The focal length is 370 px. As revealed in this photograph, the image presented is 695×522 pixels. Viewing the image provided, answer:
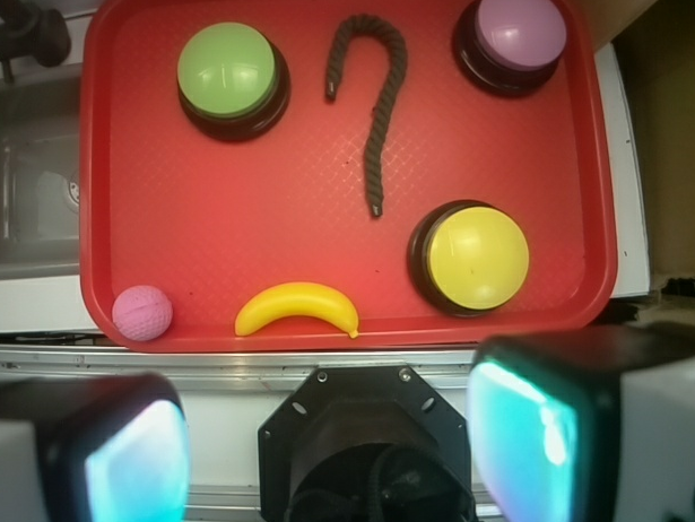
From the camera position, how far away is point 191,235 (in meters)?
0.283

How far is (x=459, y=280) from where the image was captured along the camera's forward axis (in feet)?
0.838

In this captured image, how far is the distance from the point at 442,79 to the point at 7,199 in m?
0.374

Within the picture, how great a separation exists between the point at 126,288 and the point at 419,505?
0.827ft

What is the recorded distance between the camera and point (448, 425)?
0.270m

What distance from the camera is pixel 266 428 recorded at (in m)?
0.259

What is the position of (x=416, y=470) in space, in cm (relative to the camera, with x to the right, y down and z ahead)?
(3.7, 11.0, 19.3)

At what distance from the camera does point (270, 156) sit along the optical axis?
0.952ft

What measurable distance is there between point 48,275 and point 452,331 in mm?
321

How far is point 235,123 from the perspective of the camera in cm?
27.3

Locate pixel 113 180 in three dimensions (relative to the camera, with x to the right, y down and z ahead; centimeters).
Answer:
(-18.6, -6.5, 28.2)

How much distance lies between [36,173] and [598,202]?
1.506 feet

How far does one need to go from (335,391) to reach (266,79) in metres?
0.230

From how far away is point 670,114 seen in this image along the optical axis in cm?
29.5

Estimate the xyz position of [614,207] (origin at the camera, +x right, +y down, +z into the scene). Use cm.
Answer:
(21.6, -4.3, 29.8)

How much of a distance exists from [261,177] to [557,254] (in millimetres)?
244

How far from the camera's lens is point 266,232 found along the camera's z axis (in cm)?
28.7

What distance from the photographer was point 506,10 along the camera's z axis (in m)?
0.273
